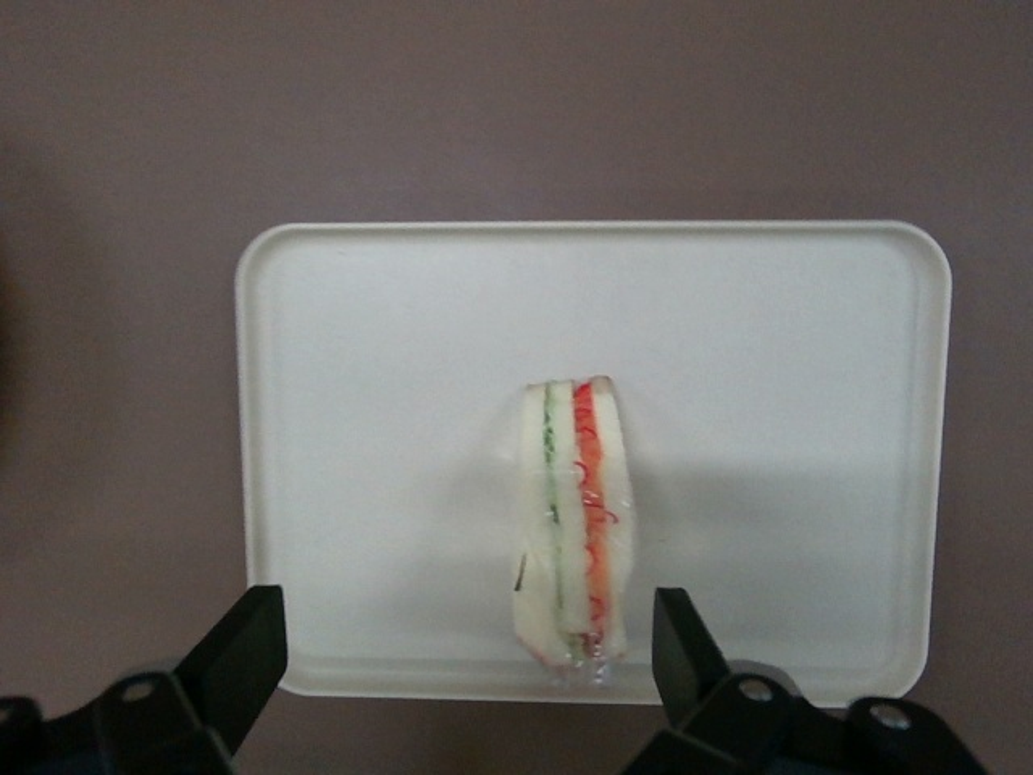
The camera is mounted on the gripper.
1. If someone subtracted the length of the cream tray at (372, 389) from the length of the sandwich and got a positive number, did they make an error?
yes
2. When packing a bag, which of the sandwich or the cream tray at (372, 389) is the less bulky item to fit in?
the sandwich
